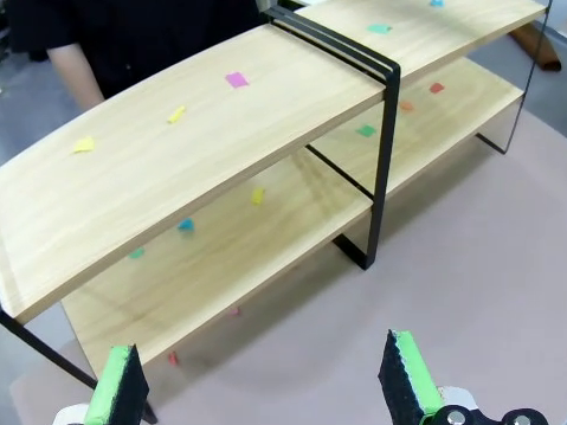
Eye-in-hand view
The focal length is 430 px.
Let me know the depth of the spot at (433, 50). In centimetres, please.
Approximately 44.7 centimetres.
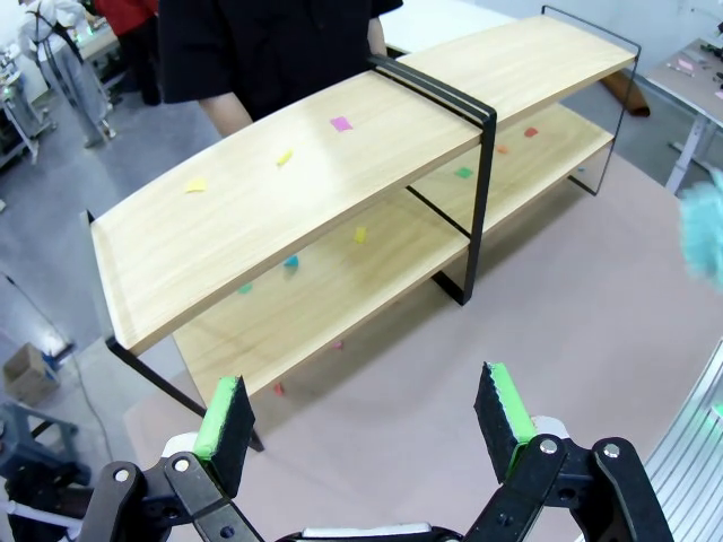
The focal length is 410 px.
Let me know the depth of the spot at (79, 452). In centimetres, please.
Approximately 147.1 centimetres.
